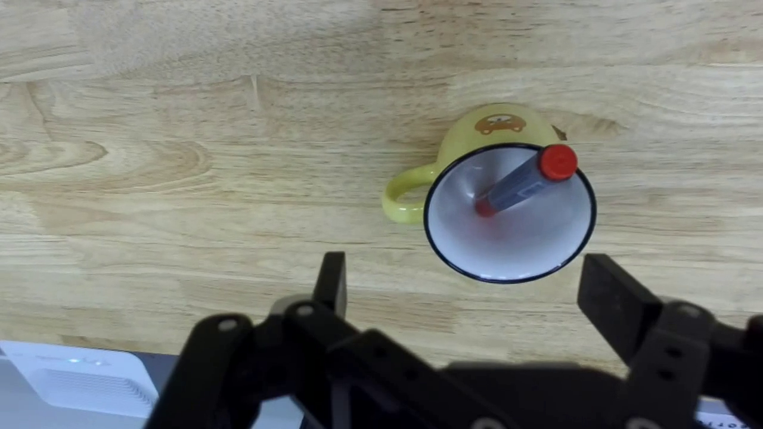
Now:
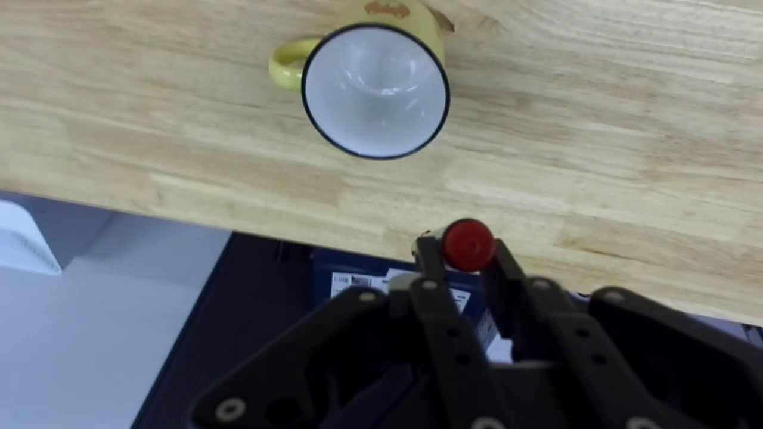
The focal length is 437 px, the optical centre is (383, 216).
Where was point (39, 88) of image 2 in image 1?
[160, 254]
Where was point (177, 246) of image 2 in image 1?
hidden
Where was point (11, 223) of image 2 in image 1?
[124, 372]
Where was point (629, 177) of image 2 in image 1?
out of view
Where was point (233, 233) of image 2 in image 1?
hidden
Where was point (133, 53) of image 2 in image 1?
[244, 211]
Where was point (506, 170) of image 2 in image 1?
[647, 272]
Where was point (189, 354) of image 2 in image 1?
out of view
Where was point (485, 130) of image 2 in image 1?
[615, 233]
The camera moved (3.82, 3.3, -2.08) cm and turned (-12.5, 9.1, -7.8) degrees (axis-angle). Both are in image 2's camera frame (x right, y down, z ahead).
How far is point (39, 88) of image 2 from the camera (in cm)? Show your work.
Match in image 1: (160, 254)
Lens distortion: small
Corrected for the turn = (160, 254) rotated by (12.5, -9.1, 7.8) degrees = (63, 118)
Parallax in y = 118 − 88 = 30 px
Pixels from centre = 118 − 216 = -98 px
Depth = (focal length × move down − pixels from centre × move ahead) ÷ parallax = (437 × 3.3 − (-98) × (-2.08)) ÷ 30 = (1442.1 − 203.84) ÷ 30 = 1238.26 ÷ 30 = 41.3 cm
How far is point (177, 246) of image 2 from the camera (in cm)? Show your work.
Match in image 1: hidden, so can't triangulate
Estimated depth ≈ 124.2 cm
